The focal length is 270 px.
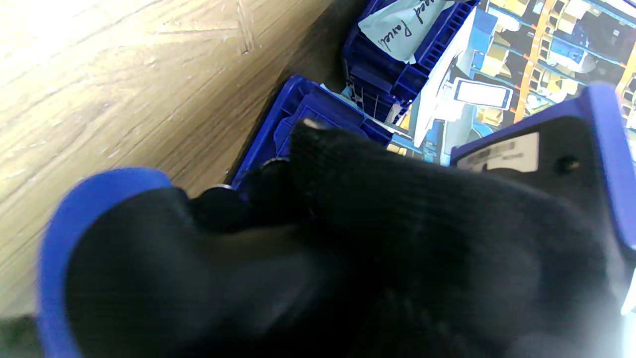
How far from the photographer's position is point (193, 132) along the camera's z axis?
22.6cm

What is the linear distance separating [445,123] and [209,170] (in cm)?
57.4

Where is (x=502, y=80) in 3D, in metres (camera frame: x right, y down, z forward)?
(0.484, -0.257, 0.728)

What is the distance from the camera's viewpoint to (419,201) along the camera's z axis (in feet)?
0.22

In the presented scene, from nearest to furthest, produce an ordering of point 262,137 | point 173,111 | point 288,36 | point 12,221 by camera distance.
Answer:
point 12,221 < point 173,111 < point 288,36 < point 262,137

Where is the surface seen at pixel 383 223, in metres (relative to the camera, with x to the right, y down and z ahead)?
(0.016, 0.012, 0.069)

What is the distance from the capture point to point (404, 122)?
65.7 cm

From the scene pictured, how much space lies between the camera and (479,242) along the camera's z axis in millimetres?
60

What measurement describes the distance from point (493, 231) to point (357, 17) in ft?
1.45

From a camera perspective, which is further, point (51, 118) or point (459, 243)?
point (51, 118)

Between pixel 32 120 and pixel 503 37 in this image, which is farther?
pixel 503 37

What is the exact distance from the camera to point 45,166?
135mm

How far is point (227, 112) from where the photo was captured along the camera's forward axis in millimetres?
255

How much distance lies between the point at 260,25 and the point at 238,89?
5.8 centimetres

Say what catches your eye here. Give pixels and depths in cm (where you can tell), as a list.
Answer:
- scanner (572, 154)
- glove (348, 238): 7.5 cm

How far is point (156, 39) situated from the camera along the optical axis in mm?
149

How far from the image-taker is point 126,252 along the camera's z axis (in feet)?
0.21
